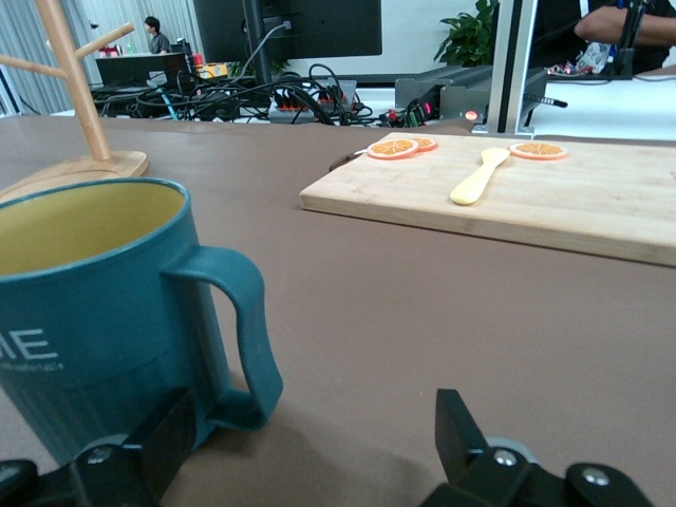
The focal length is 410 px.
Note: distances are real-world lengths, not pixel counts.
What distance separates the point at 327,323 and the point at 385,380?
2.11 inches

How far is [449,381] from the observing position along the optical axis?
19.2 cm

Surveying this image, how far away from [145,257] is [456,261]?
8.46 inches

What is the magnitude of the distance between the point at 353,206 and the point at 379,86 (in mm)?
883

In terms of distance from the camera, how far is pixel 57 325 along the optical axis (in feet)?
0.38

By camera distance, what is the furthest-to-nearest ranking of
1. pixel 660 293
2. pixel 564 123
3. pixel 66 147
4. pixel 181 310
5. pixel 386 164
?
pixel 66 147 → pixel 564 123 → pixel 386 164 → pixel 660 293 → pixel 181 310

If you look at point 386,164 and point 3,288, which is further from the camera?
point 386,164

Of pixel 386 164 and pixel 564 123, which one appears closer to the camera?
pixel 386 164

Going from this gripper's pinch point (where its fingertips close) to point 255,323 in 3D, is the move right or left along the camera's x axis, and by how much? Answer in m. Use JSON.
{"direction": "left", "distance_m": 0.019}

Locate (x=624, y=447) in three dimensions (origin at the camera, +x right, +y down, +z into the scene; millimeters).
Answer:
(110, 74, 158)

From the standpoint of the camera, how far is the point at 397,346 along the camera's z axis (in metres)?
0.21

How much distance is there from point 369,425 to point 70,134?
86.5 cm

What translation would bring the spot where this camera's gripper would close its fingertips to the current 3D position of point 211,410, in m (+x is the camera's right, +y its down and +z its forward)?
(-0.043, 0.000, 0.002)

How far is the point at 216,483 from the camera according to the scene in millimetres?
156

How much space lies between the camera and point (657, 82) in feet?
2.94

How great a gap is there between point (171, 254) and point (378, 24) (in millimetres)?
884

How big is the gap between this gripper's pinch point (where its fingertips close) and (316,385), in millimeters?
31

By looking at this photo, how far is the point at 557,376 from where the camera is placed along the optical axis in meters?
0.19

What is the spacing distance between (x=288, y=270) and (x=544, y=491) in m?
0.21

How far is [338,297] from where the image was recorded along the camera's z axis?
258 millimetres

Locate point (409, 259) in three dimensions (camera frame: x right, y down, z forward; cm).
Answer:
(4.8, 0.1, 29.1)

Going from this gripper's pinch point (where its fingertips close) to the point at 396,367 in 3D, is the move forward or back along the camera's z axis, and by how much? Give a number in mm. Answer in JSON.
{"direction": "forward", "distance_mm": 38}

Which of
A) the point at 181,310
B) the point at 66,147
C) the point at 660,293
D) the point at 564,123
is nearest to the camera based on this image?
the point at 181,310

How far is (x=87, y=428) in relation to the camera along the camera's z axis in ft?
0.45

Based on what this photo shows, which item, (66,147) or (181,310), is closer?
(181,310)

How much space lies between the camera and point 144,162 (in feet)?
1.73

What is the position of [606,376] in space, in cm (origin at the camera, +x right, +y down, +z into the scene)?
(12.3, 5.5, 18.8)
